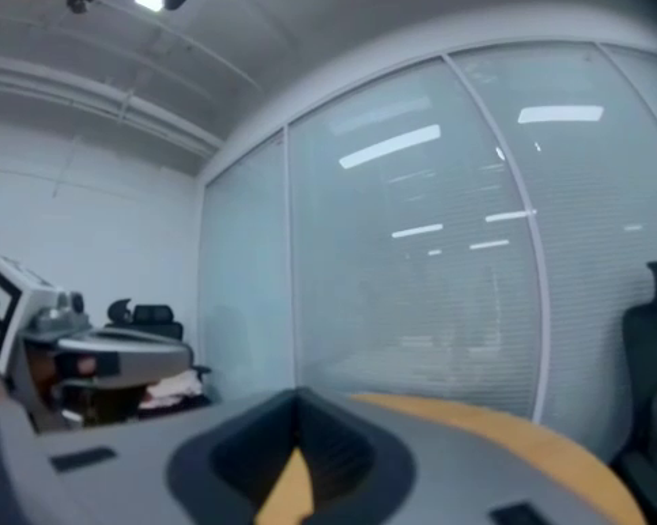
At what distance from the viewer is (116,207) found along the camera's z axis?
46.02 inches

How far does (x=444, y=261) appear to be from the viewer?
0.731 meters

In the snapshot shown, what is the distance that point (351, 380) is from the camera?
0.807 meters

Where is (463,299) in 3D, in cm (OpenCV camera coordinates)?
(48.3, 11.9, 67.4)

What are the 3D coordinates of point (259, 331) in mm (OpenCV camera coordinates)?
(-413, 411, 1131)

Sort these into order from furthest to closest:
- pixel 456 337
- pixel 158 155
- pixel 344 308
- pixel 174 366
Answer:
pixel 158 155 → pixel 344 308 → pixel 456 337 → pixel 174 366

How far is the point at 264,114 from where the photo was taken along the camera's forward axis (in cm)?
146.1

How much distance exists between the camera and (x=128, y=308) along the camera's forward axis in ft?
3.116

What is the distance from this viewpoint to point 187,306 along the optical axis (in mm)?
1566

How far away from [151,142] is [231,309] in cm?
193.7

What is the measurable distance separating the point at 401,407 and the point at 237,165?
1.895 metres

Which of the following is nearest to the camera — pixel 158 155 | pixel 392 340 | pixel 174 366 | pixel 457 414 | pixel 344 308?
pixel 174 366

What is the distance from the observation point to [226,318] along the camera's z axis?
1.308m

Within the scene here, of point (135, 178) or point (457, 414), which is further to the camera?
point (135, 178)

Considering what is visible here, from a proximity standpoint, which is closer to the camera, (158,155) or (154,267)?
(154,267)

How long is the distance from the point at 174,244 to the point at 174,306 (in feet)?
1.925

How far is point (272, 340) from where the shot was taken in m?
1.067

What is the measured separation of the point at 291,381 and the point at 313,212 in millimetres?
902

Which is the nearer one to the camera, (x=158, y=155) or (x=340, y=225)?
(x=340, y=225)

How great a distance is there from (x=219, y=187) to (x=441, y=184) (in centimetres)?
166.8

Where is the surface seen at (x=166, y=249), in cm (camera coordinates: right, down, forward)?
(-143.6, -16.1, 150.5)

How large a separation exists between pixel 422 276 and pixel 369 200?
1.319 ft

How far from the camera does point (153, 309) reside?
1.265 metres
